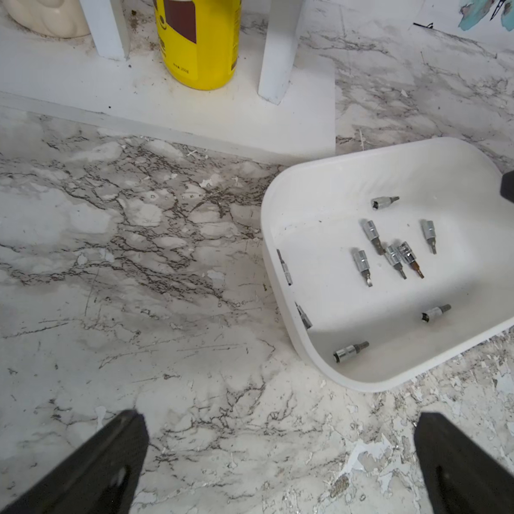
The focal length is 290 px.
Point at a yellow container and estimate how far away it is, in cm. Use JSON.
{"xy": [196, 25], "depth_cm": 23.1}
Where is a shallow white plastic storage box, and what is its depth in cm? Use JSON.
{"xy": [488, 273], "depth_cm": 30.7}
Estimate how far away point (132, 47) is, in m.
0.29
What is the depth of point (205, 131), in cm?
27.6
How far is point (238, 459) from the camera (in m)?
0.21
